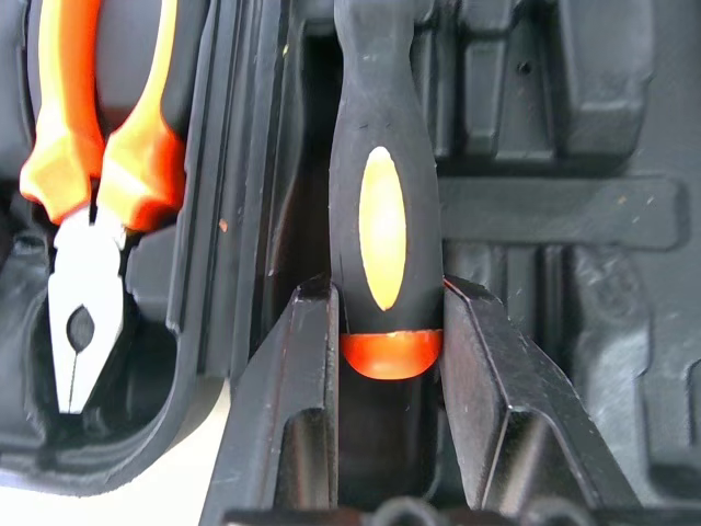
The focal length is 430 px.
Which object lies further away from the lens, the point at (490, 445) or the point at (220, 167)?
=> The point at (220, 167)
Estimate depth: the point at (642, 305).
=> 9.7 cm
In this picture, how far from the camera is the point at (206, 327)?
=> 9.3 cm
Relative to the camera, is the point at (227, 457) nearer than the point at (216, 58)? Write 1 for yes and 0 for no.
=> 1
Please report the distance between the lens and the point at (481, 30).
=> 10.2 cm
Report the point-to-point distance between the point at (206, 327) and the point at (216, 58).
=> 6.3 cm
